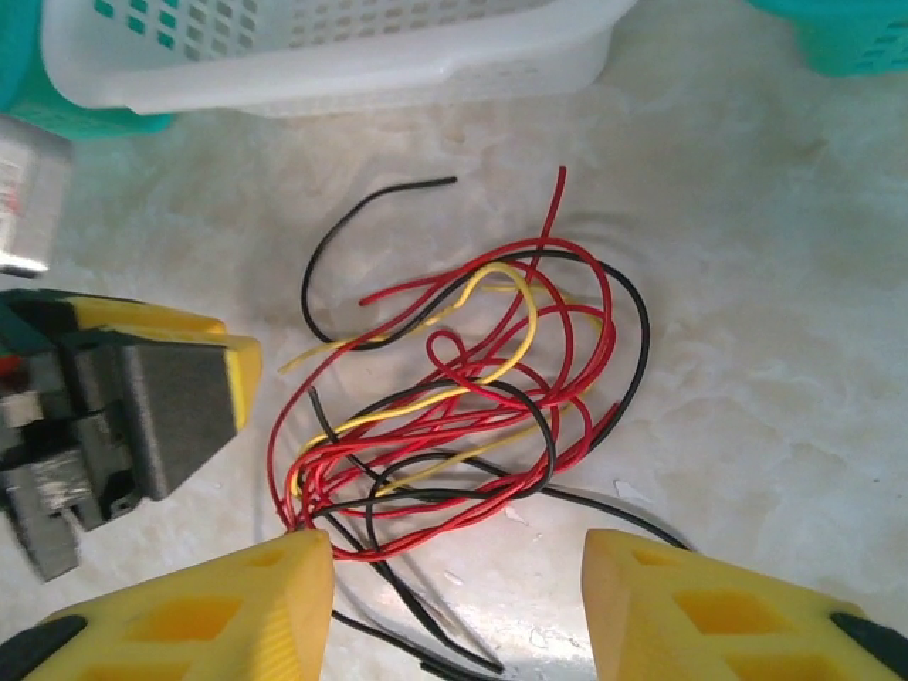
If the white basket seen at (270, 57) were pushed sideways toward the image's middle, would it go right or left? Answer: right
Which side of the white basket seen at (270, 57) do I nudge, right or left, so it ends up farther from the middle of the image? Answer: right
